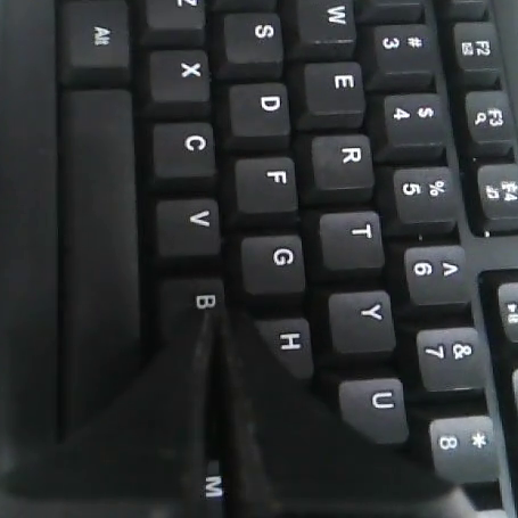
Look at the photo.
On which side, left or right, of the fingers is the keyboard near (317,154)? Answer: right
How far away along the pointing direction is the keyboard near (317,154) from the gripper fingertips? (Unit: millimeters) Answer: 31
